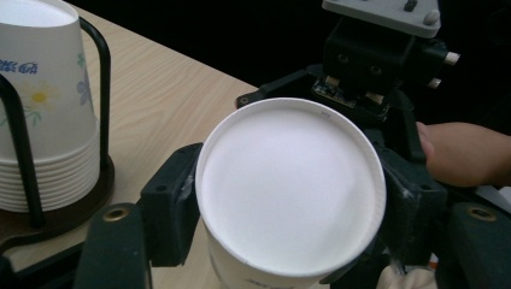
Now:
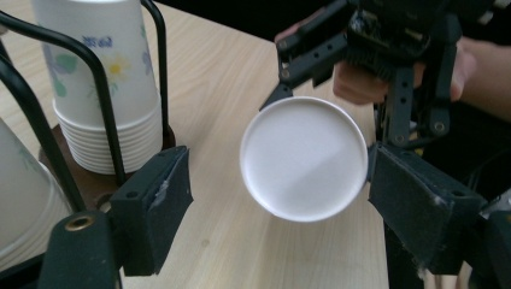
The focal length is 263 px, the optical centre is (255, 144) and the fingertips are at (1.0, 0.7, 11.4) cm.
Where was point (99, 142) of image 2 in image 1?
[11, 176]
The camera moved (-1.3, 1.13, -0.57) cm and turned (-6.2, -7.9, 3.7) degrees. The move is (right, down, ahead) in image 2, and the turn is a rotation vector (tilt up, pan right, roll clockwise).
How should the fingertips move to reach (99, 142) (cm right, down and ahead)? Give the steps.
In image 1: (11, 176)
Lens distortion: small
Without the rotation = (11, 176) rotated by (6.2, 7.9, -3.7) degrees = (74, 158)
Disparity in x = 74 - 99 = -25 px
Pixels from centre = 74 - 255 = -181 px
Depth = (focal length × move right - pixels from centre × move ahead) / disparity = (263 × (-1.3) - (-181) × (-0.57)) / (-25) = (-341.9 - 103.17) / (-25) = -445.07 / (-25) = 17.8 cm
Right of the camera = (x - centre x) × depth / focal length = (99 - 255) × 17.8 / 263 = -10.6 cm
Down from the camera = (y - centre y) × depth / focal length = (142 - 144) × 17.8 / 263 = -0.1 cm
From the fingertips = (right, down, depth) - fingertips = (-10.6, -0.1, 17.8) - (1.0, 0.7, 11.4) = (-11.6, -0.8, 6.4) cm
Between the fingers? no
